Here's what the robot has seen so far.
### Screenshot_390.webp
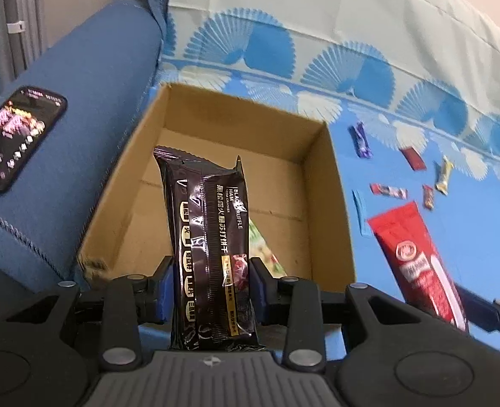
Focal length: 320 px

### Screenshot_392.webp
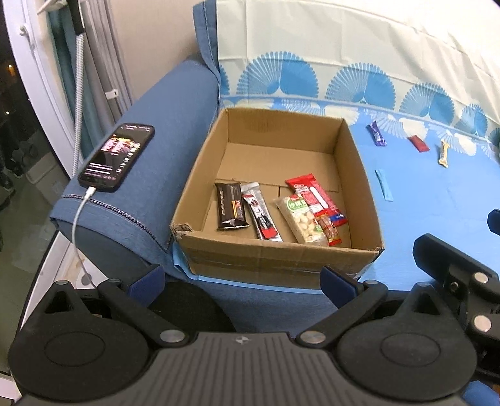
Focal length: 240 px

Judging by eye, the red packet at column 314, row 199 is 43 centimetres from the camera.
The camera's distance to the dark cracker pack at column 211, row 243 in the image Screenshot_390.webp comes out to 14 centimetres.
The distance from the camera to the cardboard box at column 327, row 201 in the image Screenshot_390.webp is 43 centimetres.
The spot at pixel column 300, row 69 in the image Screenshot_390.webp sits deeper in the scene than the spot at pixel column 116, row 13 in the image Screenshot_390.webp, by 18 centimetres.
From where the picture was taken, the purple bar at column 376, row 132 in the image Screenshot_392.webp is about 62 centimetres away.
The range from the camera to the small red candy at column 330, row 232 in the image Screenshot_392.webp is 38 centimetres.
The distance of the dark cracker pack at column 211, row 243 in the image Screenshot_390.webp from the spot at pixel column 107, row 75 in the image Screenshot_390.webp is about 40 centimetres.
